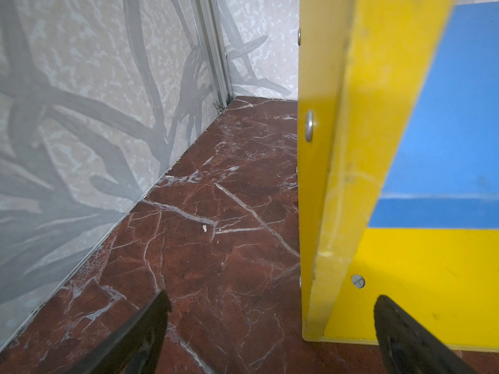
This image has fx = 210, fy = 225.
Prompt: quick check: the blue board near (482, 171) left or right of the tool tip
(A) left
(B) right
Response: (B) right

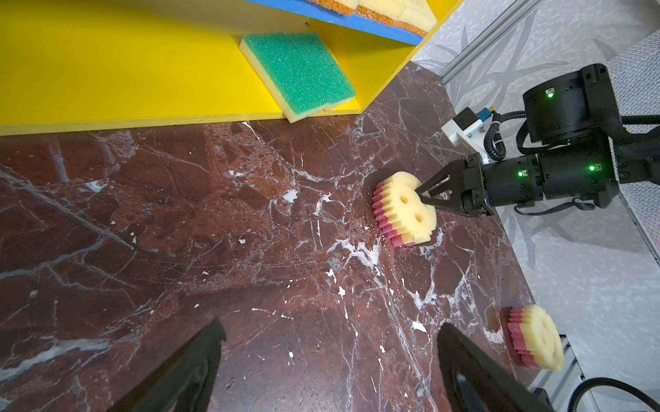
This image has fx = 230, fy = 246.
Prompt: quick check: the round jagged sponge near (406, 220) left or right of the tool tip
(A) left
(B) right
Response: (B) right

